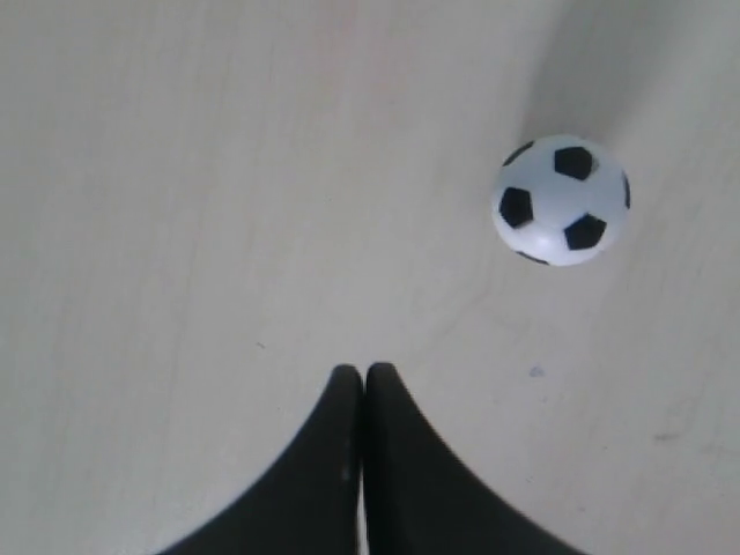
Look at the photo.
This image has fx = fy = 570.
For alignment with the ball near (561, 195), what lateral step should the arm take? Use inches. A rough figure will do.
2 in right
Determine if the end effector, advanced 2 in along its pointing direction, would still be short of the ball near (561, 195).
no
